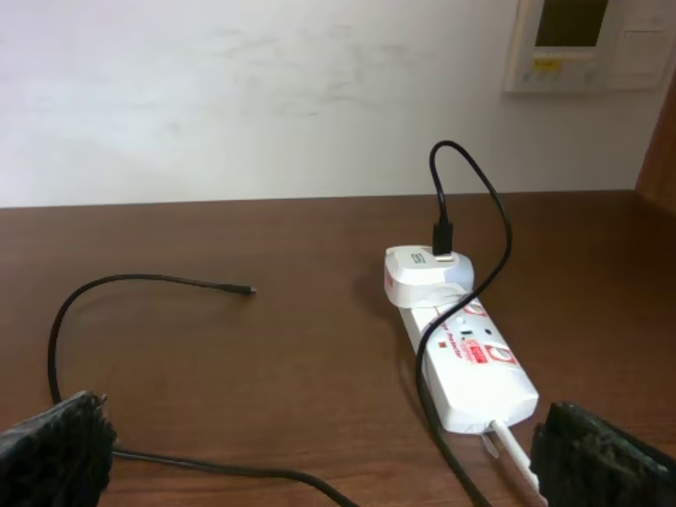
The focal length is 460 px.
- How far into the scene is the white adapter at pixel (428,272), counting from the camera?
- Around 14 inches.
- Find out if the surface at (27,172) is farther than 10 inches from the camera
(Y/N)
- Y
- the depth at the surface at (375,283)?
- Its depth is about 18 inches.
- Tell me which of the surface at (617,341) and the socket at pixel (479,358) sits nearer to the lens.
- the socket at pixel (479,358)
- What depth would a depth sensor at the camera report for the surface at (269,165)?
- It's roughly 24 inches from the lens.
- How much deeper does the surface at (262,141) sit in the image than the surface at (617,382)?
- Just about 9 inches.
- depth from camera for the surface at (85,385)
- Maybe 13 inches.
